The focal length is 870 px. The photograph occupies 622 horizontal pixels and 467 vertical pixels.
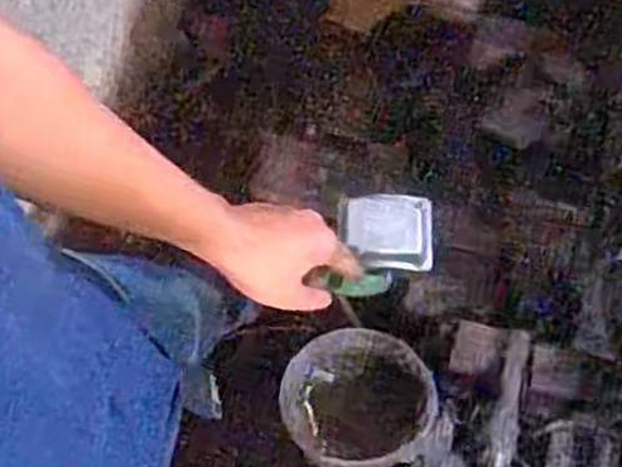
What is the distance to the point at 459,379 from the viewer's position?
2.285 feet

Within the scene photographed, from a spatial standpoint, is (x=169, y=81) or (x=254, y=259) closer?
(x=254, y=259)

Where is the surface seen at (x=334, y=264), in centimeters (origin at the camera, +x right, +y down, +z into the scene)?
(1.9, 2.4, 67.2)

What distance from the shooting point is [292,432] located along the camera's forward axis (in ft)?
2.361

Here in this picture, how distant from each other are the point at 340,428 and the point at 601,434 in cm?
20.2

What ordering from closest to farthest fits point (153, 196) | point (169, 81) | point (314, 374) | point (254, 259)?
point (153, 196) < point (254, 259) < point (314, 374) < point (169, 81)

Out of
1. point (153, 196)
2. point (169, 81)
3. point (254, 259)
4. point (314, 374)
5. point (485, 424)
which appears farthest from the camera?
point (169, 81)

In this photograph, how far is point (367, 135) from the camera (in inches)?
54.45

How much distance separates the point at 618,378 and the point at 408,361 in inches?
6.37

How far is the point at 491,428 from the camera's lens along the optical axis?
0.671m

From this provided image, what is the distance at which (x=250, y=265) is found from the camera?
23.56 inches

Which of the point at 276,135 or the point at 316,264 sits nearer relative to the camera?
the point at 316,264

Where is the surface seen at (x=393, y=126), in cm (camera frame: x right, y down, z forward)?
(12.8, -16.6, 135.7)

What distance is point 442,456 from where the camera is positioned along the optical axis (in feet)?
2.220

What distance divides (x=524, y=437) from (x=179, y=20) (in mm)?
1038

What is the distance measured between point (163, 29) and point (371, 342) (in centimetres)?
90.6

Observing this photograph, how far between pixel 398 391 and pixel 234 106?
884 mm

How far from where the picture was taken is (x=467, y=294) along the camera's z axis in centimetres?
80.8

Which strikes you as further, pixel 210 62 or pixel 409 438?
pixel 210 62

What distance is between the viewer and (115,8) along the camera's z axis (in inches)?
53.15

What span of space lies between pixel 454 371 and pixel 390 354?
55mm

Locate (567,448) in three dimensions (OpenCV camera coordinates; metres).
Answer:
(0.191, 0.160, 0.650)

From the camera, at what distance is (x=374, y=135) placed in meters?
1.372
